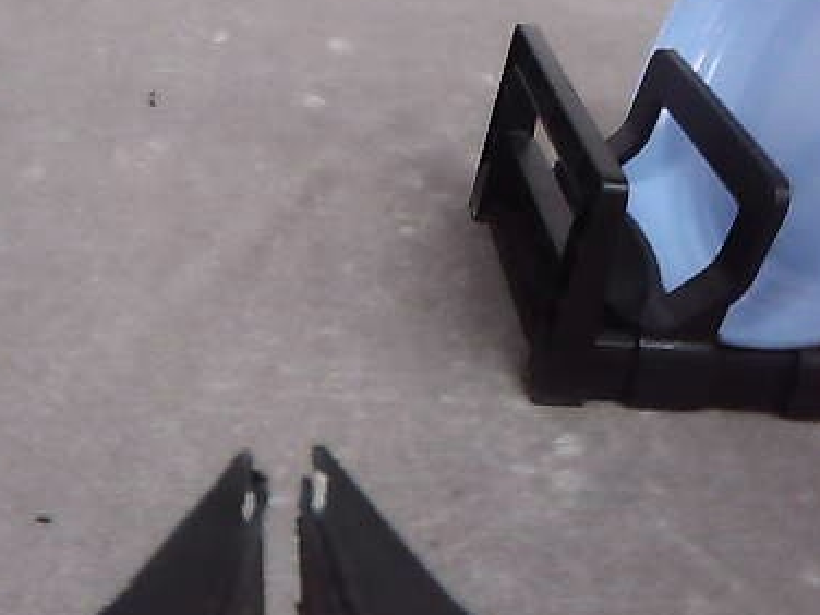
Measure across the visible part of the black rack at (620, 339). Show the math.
Real size ~ 9.6 cm
Edge pixels: (705, 405), (722, 105)
Size in the image = sqrt((722 - 705)**2 + (405 - 105)**2) = 300 px
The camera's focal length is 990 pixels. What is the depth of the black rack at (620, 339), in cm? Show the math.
Depth = focal length * real size / size in the image = 990 * 9.6 / 300 = 31.7 cm
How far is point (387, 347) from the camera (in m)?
0.326
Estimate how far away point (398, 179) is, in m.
0.422
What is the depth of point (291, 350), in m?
0.320
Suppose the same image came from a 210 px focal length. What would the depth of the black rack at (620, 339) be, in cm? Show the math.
Depth = focal length * real size / size in the image = 210 * 9.6 / 300 = 6.7 cm
